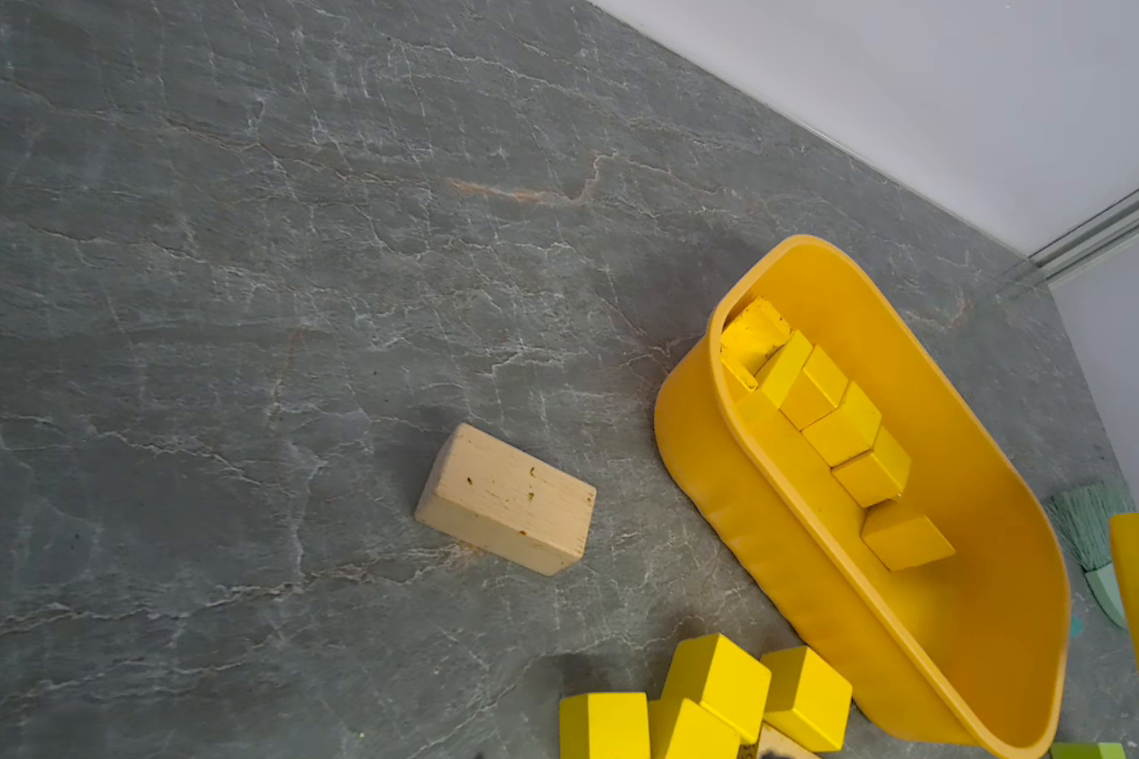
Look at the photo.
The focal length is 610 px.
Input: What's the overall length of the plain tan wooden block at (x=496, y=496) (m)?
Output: 0.062m
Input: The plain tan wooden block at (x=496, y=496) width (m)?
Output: 0.037m
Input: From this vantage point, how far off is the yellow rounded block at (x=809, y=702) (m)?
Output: 0.259m
